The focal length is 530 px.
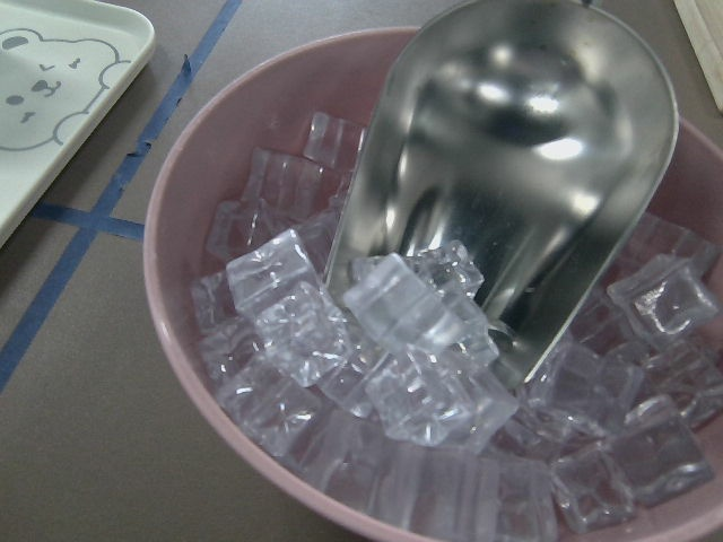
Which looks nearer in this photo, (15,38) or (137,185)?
(137,185)

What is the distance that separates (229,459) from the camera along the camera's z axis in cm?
20.8

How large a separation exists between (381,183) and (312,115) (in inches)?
2.32

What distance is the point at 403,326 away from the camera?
0.176 meters

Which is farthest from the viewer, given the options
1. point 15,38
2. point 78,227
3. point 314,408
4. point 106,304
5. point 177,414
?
point 15,38

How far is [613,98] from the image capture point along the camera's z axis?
19.0 centimetres

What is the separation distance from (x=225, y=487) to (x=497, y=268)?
0.441 feet

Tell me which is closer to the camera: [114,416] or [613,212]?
[613,212]

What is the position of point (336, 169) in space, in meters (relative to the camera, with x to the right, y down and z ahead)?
(-0.012, -0.048, 0.240)

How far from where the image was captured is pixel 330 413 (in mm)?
171

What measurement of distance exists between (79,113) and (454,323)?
0.256 m

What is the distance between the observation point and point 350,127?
9.36 inches

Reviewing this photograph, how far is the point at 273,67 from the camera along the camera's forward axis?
0.707 ft

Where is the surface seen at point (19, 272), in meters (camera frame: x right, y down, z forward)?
(-0.159, -0.001, 0.244)

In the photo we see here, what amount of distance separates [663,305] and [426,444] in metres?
0.109

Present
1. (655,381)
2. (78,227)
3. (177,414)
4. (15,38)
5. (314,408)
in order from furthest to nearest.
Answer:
(15,38) > (78,227) > (177,414) > (655,381) > (314,408)

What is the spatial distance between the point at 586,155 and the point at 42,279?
9.49 inches

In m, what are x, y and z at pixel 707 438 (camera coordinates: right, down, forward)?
(0.115, 0.055, 0.175)

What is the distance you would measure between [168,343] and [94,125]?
0.628ft

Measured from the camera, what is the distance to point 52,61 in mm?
325

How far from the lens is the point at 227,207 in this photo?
8.91 inches

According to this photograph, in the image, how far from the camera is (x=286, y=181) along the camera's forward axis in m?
0.234

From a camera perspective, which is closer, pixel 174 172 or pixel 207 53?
pixel 174 172
